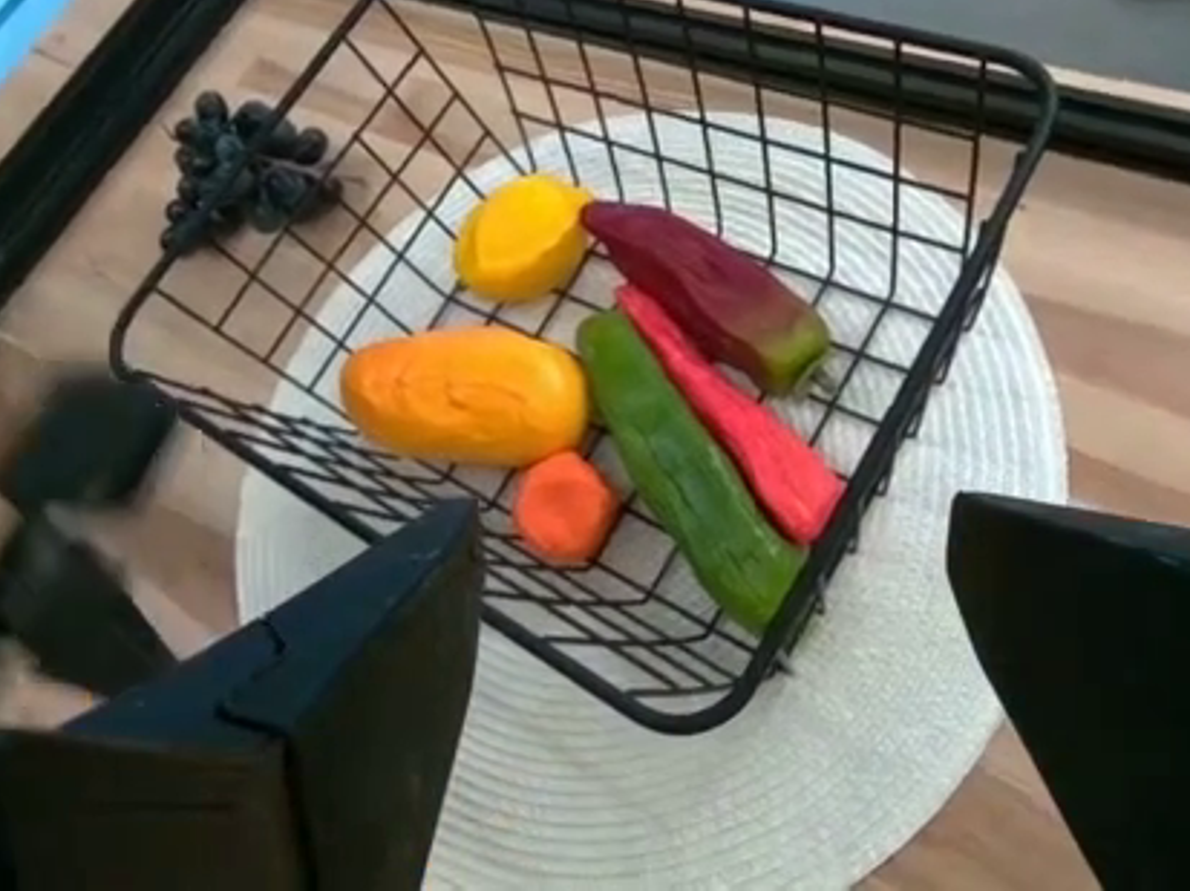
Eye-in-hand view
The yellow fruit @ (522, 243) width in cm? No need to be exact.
6 centimeters

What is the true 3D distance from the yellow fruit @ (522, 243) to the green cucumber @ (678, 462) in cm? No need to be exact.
14 centimeters

